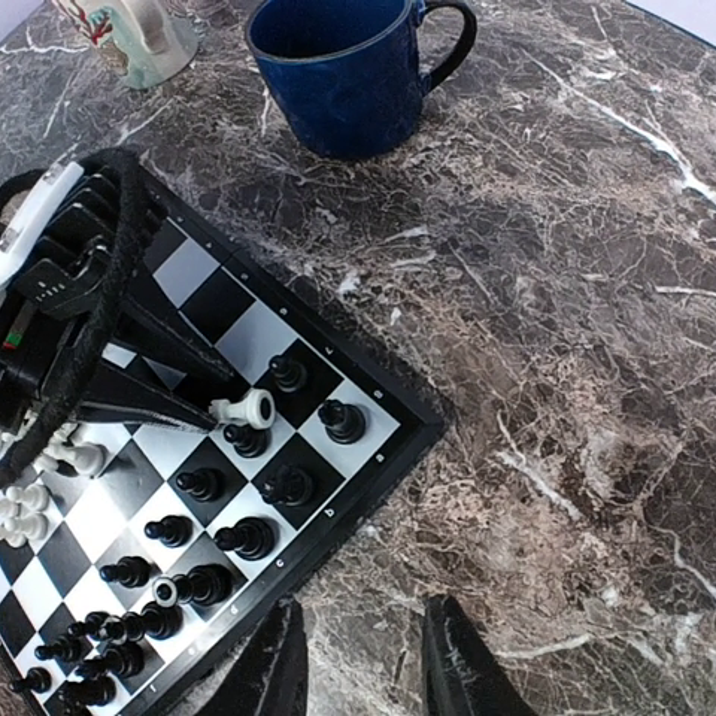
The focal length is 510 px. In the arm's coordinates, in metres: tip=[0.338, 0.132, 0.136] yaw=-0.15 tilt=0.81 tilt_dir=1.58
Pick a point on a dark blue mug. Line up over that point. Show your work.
Dark blue mug: pixel (337, 60)
Going straight down, the gripper lands at: (414, 573)
Offset right in the picture ≈ -0.018 m
Offset up in the picture ≈ 0.217 m
Picture right, in the arm's axes = (cos(yaw), sin(yaw)) = (cos(-0.15), sin(-0.15)) = (0.989, -0.149)
Picture up, in the arm's axes = (-sin(yaw), cos(yaw)) = (0.149, 0.989)
Move = offset right × picture right + offset up × picture up = -0.018 × (0.989, -0.149) + 0.217 × (0.149, 0.989) = (0.015, 0.217) m
Target = tip + move = (0.338, 0.132) + (0.015, 0.217) = (0.353, 0.349) m
Length of the move = √(0.015² + 0.217²) = 0.218 m
Lined up before the move (within 0.02 m)? 0.218 ≥ 0.02, so no
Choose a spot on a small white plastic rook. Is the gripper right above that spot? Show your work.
Small white plastic rook: pixel (254, 410)
Going straight down, the gripper lands at: (414, 573)
Offset right in the picture ≈ -0.066 m
Offset up in the picture ≈ 0.071 m
Picture right, in the arm's axes = (cos(yaw), sin(yaw)) = (cos(-0.15), sin(-0.15)) = (0.989, -0.149)
Picture up, in the arm's axes = (-sin(yaw), cos(yaw)) = (0.149, 0.989)
Move = offset right × picture right + offset up × picture up = -0.066 × (0.989, -0.149) + 0.071 × (0.149, 0.989) = (-0.055, 0.080) m
Target = tip + move = (0.338, 0.132) + (-0.055, 0.080) = (0.283, 0.212) m
Length of the move = √((-0.055)² + 0.080²) = 0.097 m
Lined up (within 0.02 m)? 0.097 ≥ 0.02, so no
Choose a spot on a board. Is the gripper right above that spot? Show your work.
Board: pixel (29, 589)
Going straight down, the gripper lands at: (414, 573)
Offset right in the picture ≈ -0.210 m
Offset up in the picture ≈ -0.027 m
Picture right, in the arm's axes = (cos(yaw), sin(yaw)) = (cos(-0.15), sin(-0.15)) = (0.989, -0.149)
Picture up, in the arm's axes = (-sin(yaw), cos(yaw)) = (0.149, 0.989)
Move = offset right × picture right + offset up × picture up = -0.210 × (0.989, -0.149) + (-0.027) × (0.149, 0.989) = (-0.212, 0.005) m
Target = tip + move = (0.338, 0.132) + (-0.212, 0.005) = (0.126, 0.137) m
Length of the move = √((-0.212)² + 0.005²) = 0.212 m
Lined up (within 0.02 m)? 0.212 ≥ 0.02, so no
